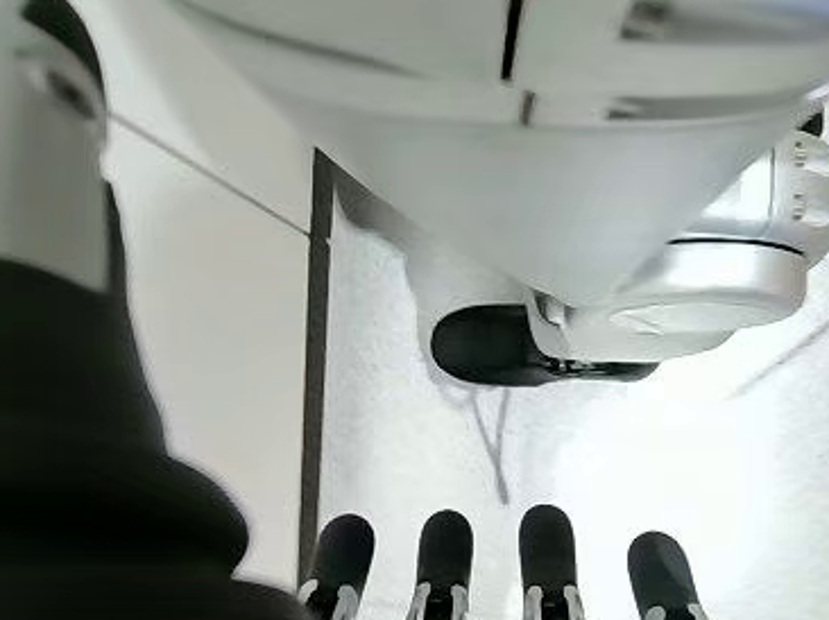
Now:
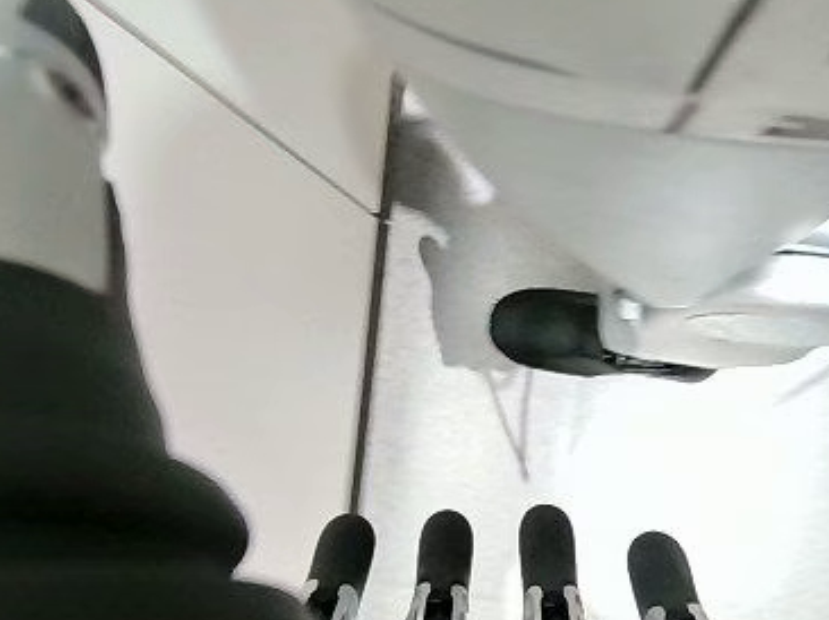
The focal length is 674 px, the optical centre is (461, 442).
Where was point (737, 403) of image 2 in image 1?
[688, 400]
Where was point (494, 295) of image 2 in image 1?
[440, 310]
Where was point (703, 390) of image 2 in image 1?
[650, 388]
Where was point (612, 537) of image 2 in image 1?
hidden
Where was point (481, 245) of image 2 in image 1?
[424, 263]
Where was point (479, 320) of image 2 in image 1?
[426, 336]
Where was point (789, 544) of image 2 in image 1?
[743, 536]
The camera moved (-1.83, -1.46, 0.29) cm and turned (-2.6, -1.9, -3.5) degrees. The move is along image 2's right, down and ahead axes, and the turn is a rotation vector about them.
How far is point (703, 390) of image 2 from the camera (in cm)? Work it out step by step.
Same point in image 1: (650, 388)
Lens distortion: small
With the camera's turn undone = (650, 388) rotated by (2.6, 1.9, 3.5) degrees = (679, 369)
Parallax in x = 679 - 703 = -24 px
Pixels from centre = 679 - 461 = 218 px
Depth = (focal length × move right - pixels from centre × move ahead) / parallax = (674 × (-1.83) - 218 × 0.29) / (-24) = (-1233.42 - 63.22) / (-24) = -1296.64 / (-24) = 54.0 cm
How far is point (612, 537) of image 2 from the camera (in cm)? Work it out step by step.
Same point in image 1: hidden, so can't triangulate
Depth ≈ 55.1 cm
